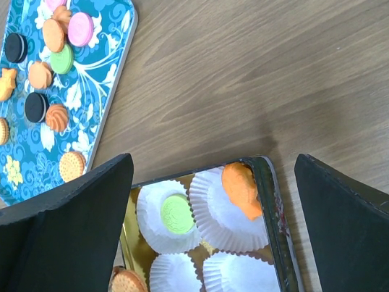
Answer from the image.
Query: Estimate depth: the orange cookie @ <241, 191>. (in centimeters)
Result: ~24.4 centimeters
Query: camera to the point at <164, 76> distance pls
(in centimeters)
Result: ~32.6 centimeters
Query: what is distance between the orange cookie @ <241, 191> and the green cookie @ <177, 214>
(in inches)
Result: ~3.6 inches
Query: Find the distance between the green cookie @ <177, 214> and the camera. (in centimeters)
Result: ~30.4 centimeters
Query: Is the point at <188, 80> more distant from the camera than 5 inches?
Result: yes
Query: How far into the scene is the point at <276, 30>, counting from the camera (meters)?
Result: ~0.257 meters
